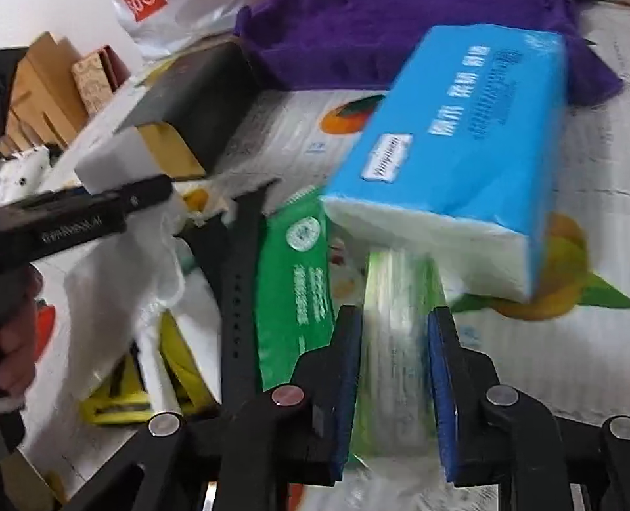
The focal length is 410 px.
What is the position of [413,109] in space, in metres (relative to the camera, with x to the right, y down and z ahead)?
(0.045, -0.068, 0.176)

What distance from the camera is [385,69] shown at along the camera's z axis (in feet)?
0.913

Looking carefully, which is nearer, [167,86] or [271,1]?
[167,86]

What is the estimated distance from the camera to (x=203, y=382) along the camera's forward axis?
0.178m

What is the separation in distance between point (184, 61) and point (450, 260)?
0.298 meters

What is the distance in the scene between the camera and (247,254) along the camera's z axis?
7.70 inches

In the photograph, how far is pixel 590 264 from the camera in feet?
0.519

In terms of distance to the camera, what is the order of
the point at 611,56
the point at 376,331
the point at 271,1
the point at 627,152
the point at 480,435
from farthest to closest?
the point at 271,1
the point at 611,56
the point at 627,152
the point at 376,331
the point at 480,435

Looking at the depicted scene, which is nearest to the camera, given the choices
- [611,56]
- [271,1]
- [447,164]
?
[447,164]

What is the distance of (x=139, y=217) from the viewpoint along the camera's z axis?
8.86 inches

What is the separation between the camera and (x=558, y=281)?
0.528ft

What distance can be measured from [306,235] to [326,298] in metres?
0.033

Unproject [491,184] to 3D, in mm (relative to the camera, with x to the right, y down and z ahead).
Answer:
(65, -26, 138)

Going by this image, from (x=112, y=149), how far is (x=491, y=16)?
344 millimetres

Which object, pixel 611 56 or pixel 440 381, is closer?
pixel 440 381

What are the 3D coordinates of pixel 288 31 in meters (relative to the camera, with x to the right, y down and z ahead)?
(-0.041, -0.256, 0.419)

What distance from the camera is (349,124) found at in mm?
284

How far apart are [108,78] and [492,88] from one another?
3.118 feet

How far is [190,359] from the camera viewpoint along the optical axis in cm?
18.2

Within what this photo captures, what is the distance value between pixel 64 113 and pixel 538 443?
1.151 meters

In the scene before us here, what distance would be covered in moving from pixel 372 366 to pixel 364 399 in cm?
1.0

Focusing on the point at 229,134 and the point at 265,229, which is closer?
the point at 265,229

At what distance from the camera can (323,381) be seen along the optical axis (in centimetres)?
8.8
